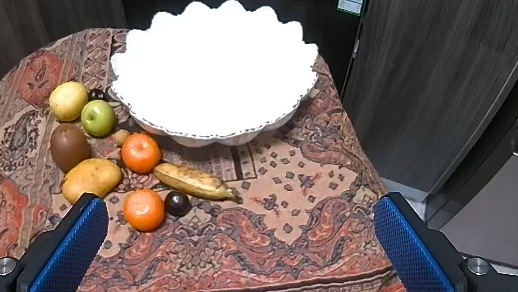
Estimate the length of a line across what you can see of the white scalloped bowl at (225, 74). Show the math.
Real size ≈ 27.0 cm
Edge pixels: (116, 77), (312, 69)
Apparent size = √((312 - 116)² + (77 - 69)²) = 196 px
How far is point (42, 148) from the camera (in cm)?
41.0
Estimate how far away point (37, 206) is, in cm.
34.3
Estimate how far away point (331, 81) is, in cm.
50.9
